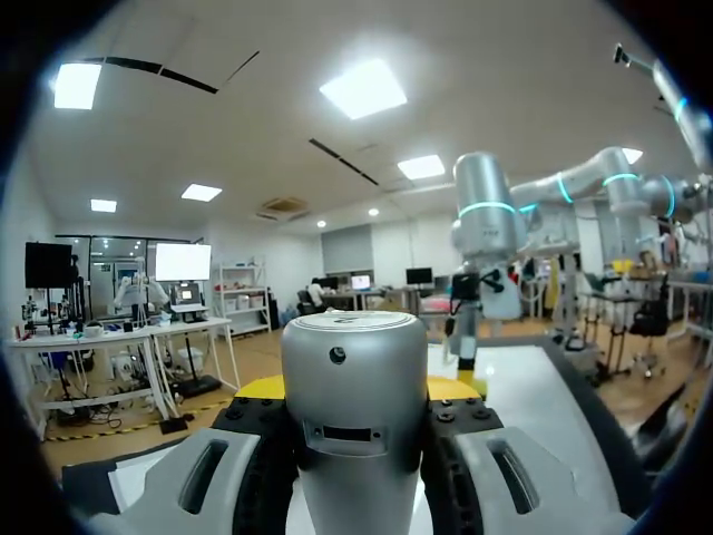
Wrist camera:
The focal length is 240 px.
What's the camera's distance to point (260,321)?
16.3 ft.
What distance separates point (399,186) from the camera?
12.8 ft.
What distance separates point (230,122) from the camera?
5.7 ft.
